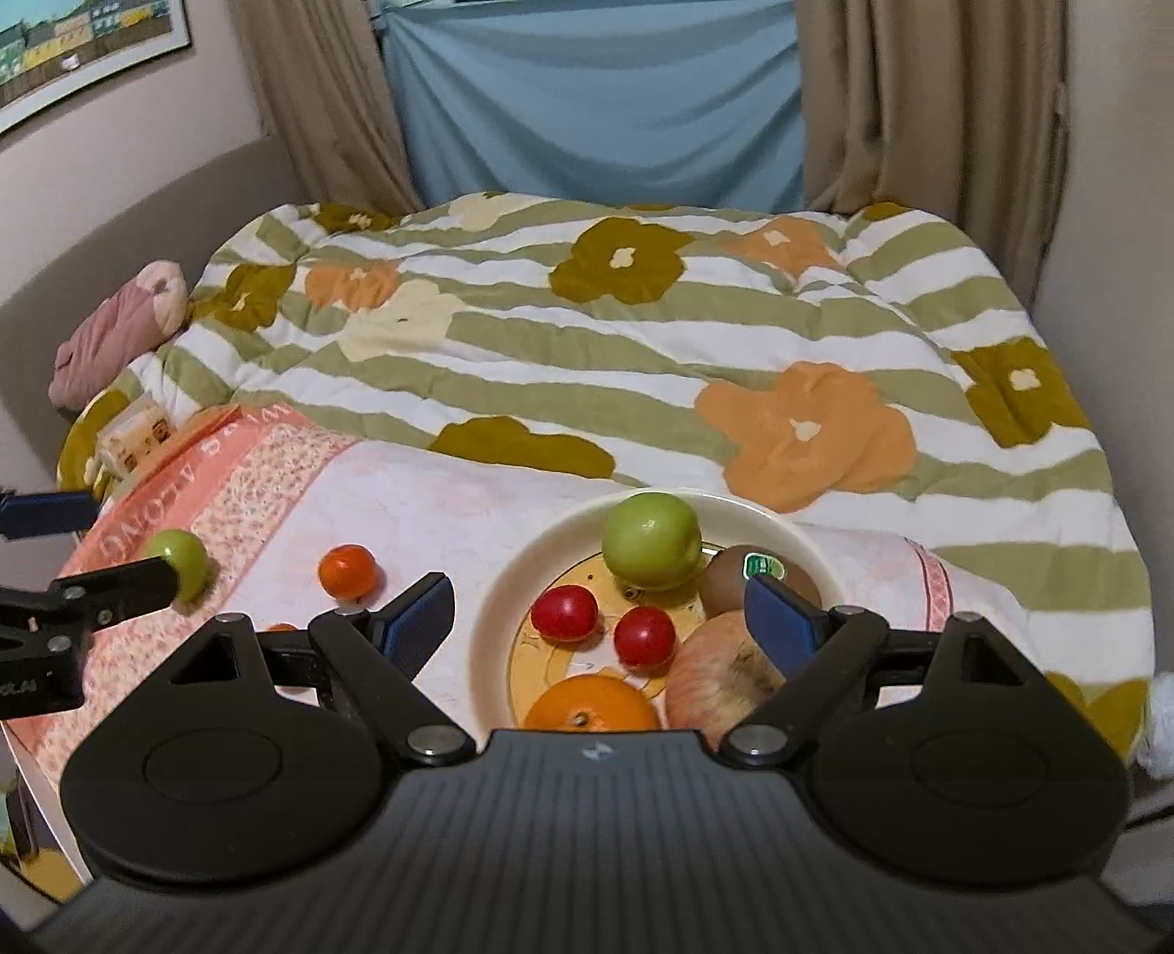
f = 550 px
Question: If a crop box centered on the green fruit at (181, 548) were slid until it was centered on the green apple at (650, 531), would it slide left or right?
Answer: Right

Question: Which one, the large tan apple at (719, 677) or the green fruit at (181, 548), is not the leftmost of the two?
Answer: The large tan apple

